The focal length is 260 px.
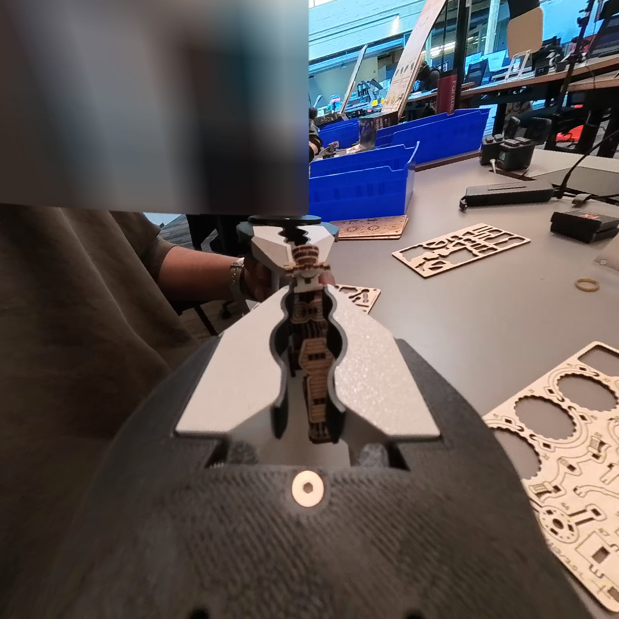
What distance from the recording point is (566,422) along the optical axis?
18.2cm

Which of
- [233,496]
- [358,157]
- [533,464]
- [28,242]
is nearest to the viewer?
[233,496]

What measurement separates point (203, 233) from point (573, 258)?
1336mm

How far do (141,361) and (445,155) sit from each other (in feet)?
3.233

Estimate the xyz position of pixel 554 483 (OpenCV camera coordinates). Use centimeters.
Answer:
(14.7, 10.5, 15.6)

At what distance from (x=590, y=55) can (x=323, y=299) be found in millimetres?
3476

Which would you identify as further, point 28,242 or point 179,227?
point 179,227

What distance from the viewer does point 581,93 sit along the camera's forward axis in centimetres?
164.4

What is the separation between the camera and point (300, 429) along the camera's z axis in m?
0.221

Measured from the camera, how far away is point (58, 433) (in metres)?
0.169

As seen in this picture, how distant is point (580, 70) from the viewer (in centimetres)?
156.2

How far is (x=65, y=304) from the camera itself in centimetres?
19.8

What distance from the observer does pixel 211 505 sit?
4.7 cm

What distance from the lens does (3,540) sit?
13.3 cm

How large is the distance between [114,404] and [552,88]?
9.308ft

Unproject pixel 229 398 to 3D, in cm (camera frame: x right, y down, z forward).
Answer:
(-2.2, 2.5, 7.2)

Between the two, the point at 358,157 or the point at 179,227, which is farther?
the point at 179,227
